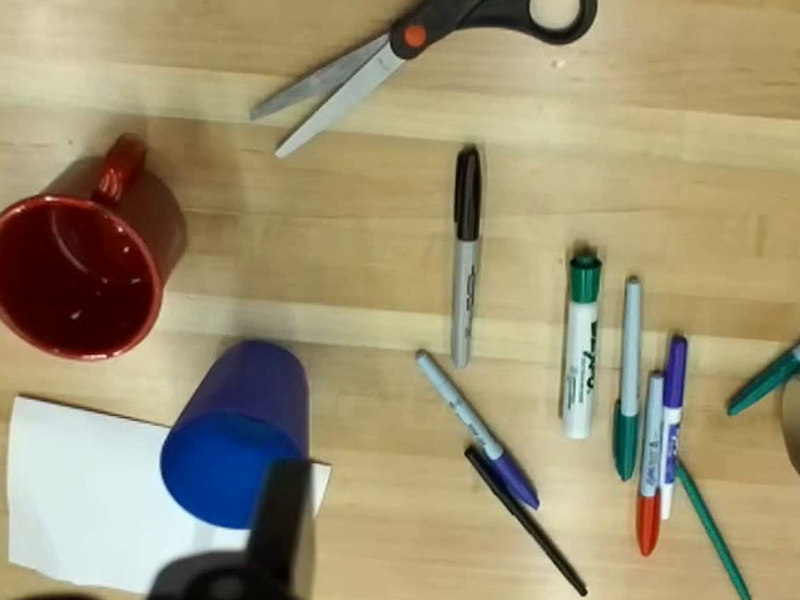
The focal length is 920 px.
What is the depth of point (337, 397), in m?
0.583
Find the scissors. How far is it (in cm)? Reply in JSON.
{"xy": [452, 8], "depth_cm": 45.4}
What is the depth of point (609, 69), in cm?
47.9
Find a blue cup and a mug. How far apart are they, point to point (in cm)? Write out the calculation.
Blue cup: pixel (241, 427), depth: about 53.0 cm
Mug: pixel (84, 243), depth: about 52.7 cm
Gap in the image plane: about 13.8 cm
Depth gap = 53.0 - 52.7 = 0.3 cm
Distance = sqrt(gap in the image plane^2 + depth gap^2) = sqrt(13.8^2 + 0.3^2) = 13.8 cm
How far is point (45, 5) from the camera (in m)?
0.471
